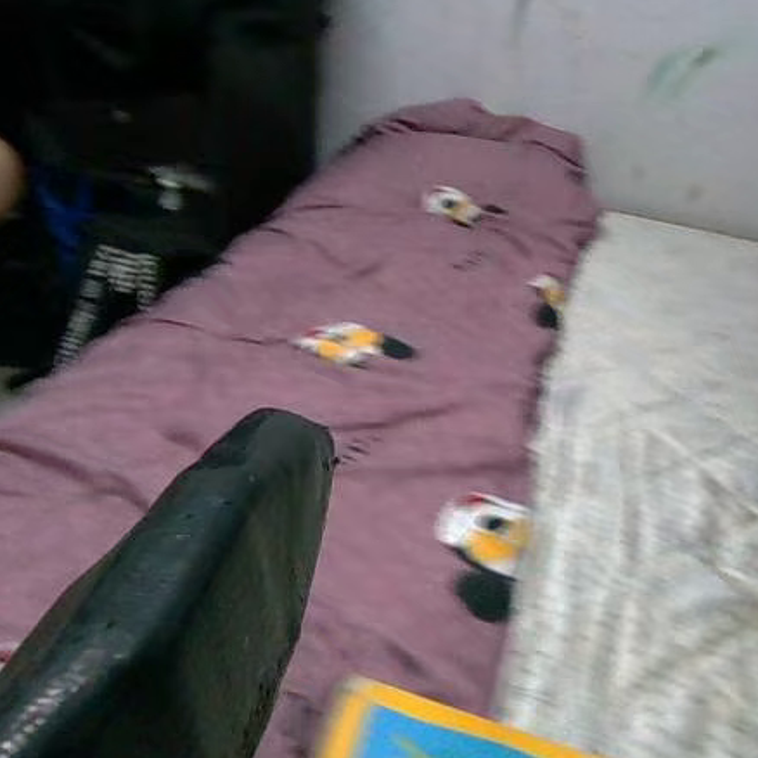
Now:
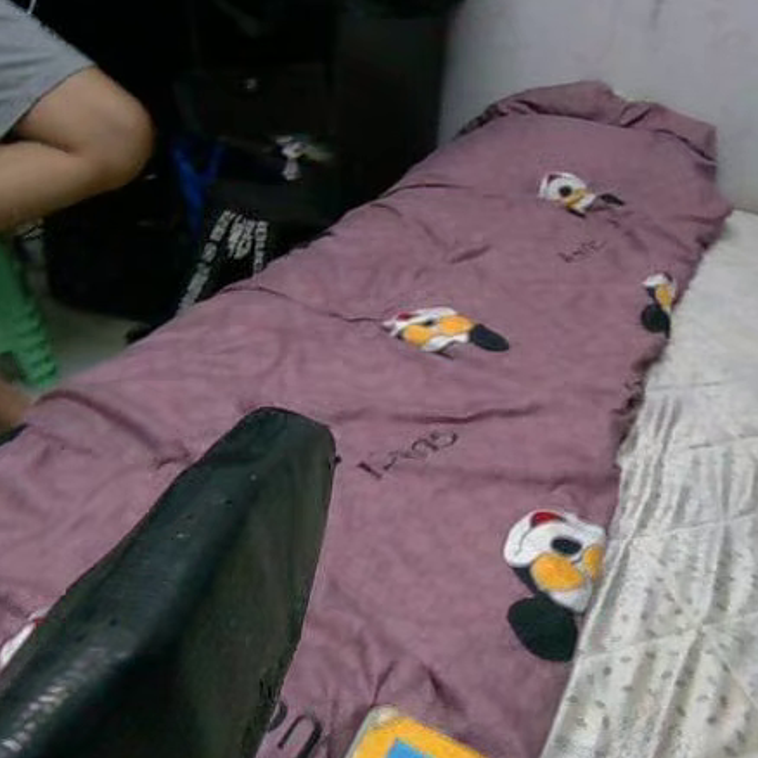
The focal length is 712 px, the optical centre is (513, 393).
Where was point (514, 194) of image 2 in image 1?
[402, 210]
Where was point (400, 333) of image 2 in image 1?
[316, 350]
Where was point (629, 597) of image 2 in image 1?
[555, 561]
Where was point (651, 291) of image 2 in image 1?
[540, 291]
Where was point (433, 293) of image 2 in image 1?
[337, 310]
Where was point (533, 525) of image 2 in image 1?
[464, 509]
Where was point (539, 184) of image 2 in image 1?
[423, 199]
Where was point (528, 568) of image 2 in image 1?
[465, 547]
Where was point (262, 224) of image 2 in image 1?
[145, 256]
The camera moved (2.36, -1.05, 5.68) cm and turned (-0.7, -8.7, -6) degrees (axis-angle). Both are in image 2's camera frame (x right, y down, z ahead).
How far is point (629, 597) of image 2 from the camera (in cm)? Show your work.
In image 1: (555, 561)
Lens distortion: small
Without the rotation = (555, 561) rotated by (0.7, 8.7, 6) degrees = (647, 564)
Parallax in y = 564 − 597 = -33 px
Pixels from centre = 564 − 393 = 171 px
Depth = (focal length × move down − pixels from centre × move ahead) / parallax = (712 × (-1.05) − 171 × 5.68) / (-33) = (-747.6 − 971.28) / (-33) = -1718.88 / (-33) = 52.1 cm
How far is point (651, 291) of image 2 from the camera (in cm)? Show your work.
In image 1: (540, 291)
Lens distortion: small
Without the rotation = (540, 291) rotated by (0.7, 8.7, 6) degrees = (661, 289)
Parallax in x = 661 − 651 = 10 px
Pixels from centre = 661 − 513 = 148 px
Depth = (focal length × move right − pixels from centre × move ahead) / parallax = (712 × 2.36 − 148 × 5.68) / 10 = (1680.32 − 840.64) / 10 = 839.68 / 10 = 84.0 cm
